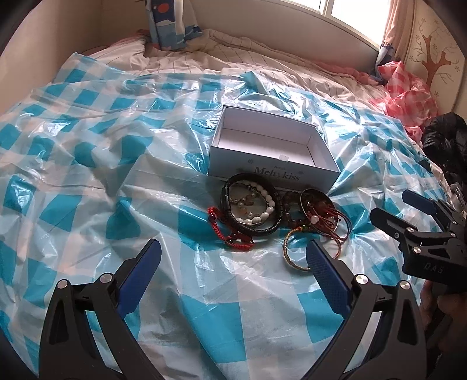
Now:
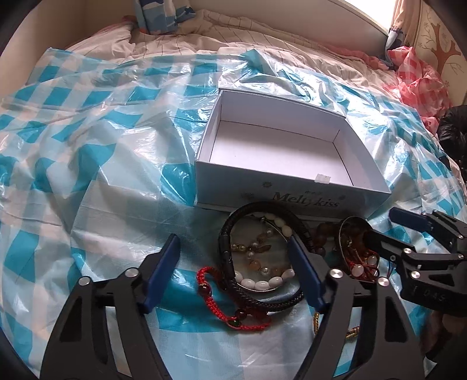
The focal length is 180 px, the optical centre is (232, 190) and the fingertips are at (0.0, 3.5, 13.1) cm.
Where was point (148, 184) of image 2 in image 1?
[179, 159]
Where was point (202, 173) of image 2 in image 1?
[213, 153]
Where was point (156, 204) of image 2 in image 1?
[185, 170]
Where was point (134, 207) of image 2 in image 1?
[170, 170]
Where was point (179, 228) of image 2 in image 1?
[198, 184]
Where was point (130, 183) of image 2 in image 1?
[167, 158]
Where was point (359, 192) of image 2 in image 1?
[313, 169]
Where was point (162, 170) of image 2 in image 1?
[185, 156]
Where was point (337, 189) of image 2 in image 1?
[296, 166]
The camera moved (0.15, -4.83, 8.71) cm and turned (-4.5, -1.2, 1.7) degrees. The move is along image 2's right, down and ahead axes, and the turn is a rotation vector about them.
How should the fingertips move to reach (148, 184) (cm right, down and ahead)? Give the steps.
Same point in image 1: (179, 159)
Lens distortion: small
Corrected for the turn = (179, 159) rotated by (4.5, 1.2, -1.7) degrees = (181, 146)
Shift in y = 146 - 184 = -38 px
Pixels from centre = 146 - 190 = -44 px
Depth = (focal length · move down - pixels from centre · move ahead) / shift = (180 · (-4.83) - (-44) · 8.71) / (-38) = (-869.4 - (-383.24)) / (-38) = -486.16 / (-38) = 12.8 cm
Right of the camera ≈ -6.5 cm
Down from the camera ≈ -0.5 cm
From the fingertips = (right, down, depth) - fingertips = (-6.5, -0.5, 12.8) - (0.0, 3.5, 13.1) = (-6.5, -4.0, -0.3) cm
If I closed now, would that point be between the fingertips? no
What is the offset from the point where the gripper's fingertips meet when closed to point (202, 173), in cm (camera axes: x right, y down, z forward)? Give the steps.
Same point in image 1: (213, 153)
Lens distortion: small
Corrected for the turn = (213, 153) rotated by (4.5, 1.2, -1.7) degrees = (215, 139)
Shift in y = 139 - 173 = -34 px
Pixels from centre = 139 - 190 = -51 px
Depth = (focal length · move down - pixels from centre · move ahead) / shift = (180 · (-4.83) - (-51) · 8.71) / (-34) = (-869.4 - (-444.21)) / (-34) = -425.19 / (-34) = 12.5 cm
Right of the camera = (x - centre x) · depth / focal length = (202 - 232) · 12.5 / 180 = -2.1 cm
Down from the camera = (y - centre y) · depth / focal length = (173 - 190) · 12.5 / 180 = -1.2 cm
From the fingertips = (right, down, depth) - fingertips = (-2.1, -1.2, 12.5) - (0.0, 3.5, 13.1) = (-2.1, -4.7, -0.6) cm
If I closed now, would that point be between the fingertips? no
